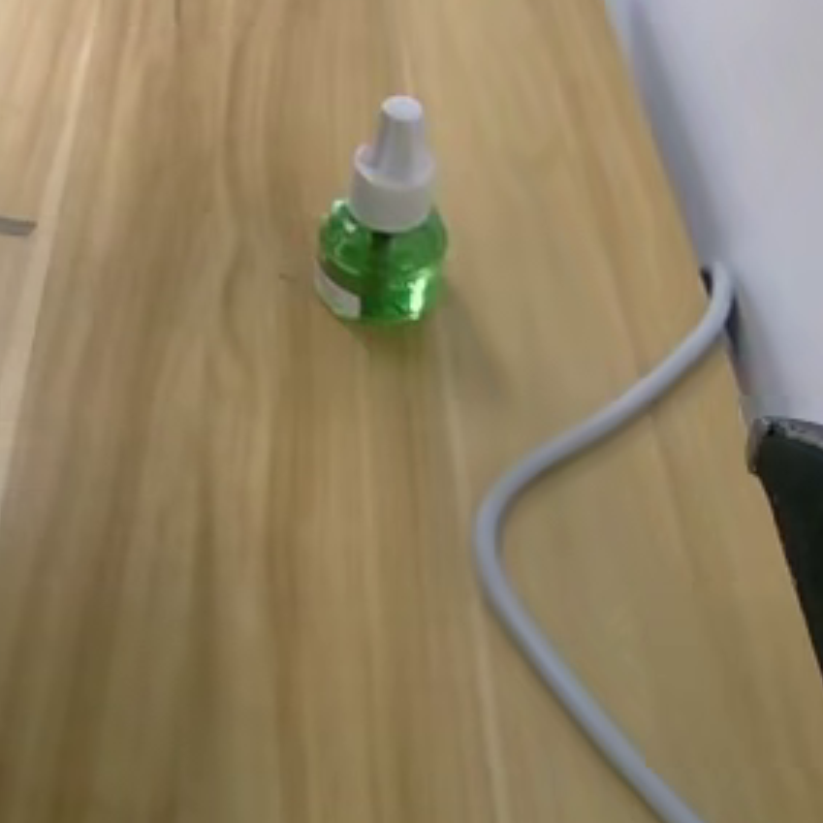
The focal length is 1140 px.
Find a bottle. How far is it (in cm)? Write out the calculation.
Pixel: (379, 234)
Edges: (336, 205), (438, 214)
Size in the image = √((438 − 336)² + (214 − 205)²) = 102 px
Physical size ≈ 3.3 cm
Distance = focal length × physical size / size in the image = 1140 × 3.3 / 102 = 36.9 cm
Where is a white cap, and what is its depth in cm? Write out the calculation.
Pixel: (394, 173)
Edges: (388, 232), (400, 98)
Size in the image = √((400 − 388)² + (232 − 98)²) = 135 px
Physical size ≈ 4.3 cm
Distance = focal length × physical size / size in the image = 1140 × 4.3 / 135 = 36.3 cm
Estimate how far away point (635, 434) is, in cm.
36.6
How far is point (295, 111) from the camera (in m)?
0.47
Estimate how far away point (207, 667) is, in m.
0.31
